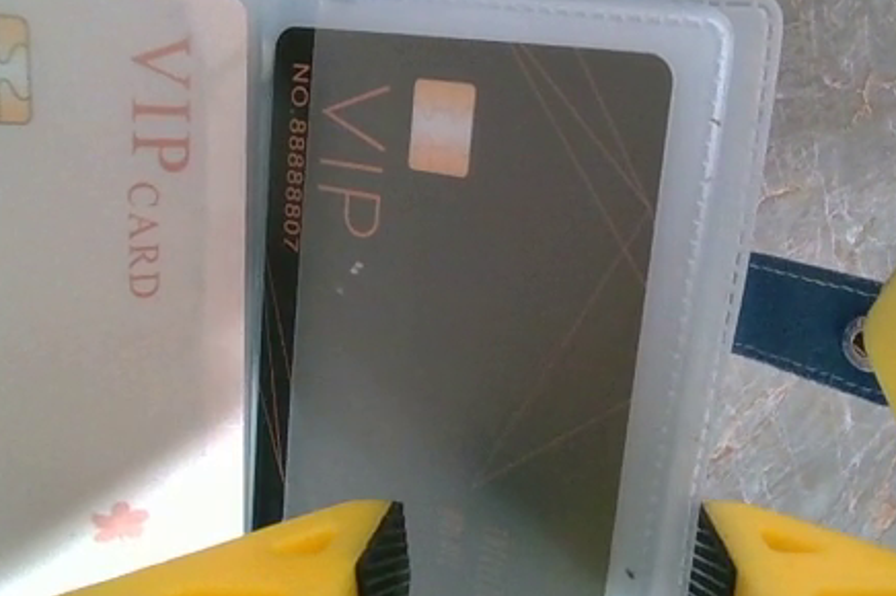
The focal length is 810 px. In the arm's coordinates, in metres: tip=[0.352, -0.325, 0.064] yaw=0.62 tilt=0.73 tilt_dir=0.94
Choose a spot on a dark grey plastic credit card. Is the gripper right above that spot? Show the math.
Dark grey plastic credit card: pixel (473, 340)
Going straight down, the gripper lands at: (524, 523)
Error right in the picture ≈ -0.001 m
Error up in the picture ≈ 0.021 m
Picture right, in the arm's axes = (cos(yaw), sin(yaw)) = (cos(0.62), sin(0.62)) = (0.814, 0.581)
Picture up, in the arm's axes = (-sin(yaw), cos(yaw)) = (-0.581, 0.814)
Move = error right × picture right + error up × picture up = -0.001 × (0.814, 0.581) + 0.021 × (-0.581, 0.814) = (-0.013, 0.017) m
New position = tip + move = (0.352, -0.325) + (-0.013, 0.017) = (0.339, -0.308) m
Length of the move = √((-0.013)² + 0.017²) = 0.021 m
Lined up (within 0.02 m)? 0.021 ≥ 0.02, so no
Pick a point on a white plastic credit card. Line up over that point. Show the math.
White plastic credit card: pixel (52, 299)
Going straight down, the gripper lands at: (524, 523)
Error right in the picture ≈ -0.040 m
Error up in the picture ≈ 0.030 m
Picture right, in the arm's axes = (cos(yaw), sin(yaw)) = (cos(0.62), sin(0.62)) = (0.814, 0.581)
Picture up, in the arm's axes = (-sin(yaw), cos(yaw)) = (-0.581, 0.814)
Move = error right × picture right + error up × picture up = -0.040 × (0.814, 0.581) + 0.030 × (-0.581, 0.814) = (-0.050, 0.001) m
New position = tip + move = (0.352, -0.325) + (-0.050, 0.001) = (0.302, -0.324) m
Length of the move = √((-0.050)² + 0.001²) = 0.050 m
Lined up before moving (within 0.02 m)? 0.050 ≥ 0.02, so no
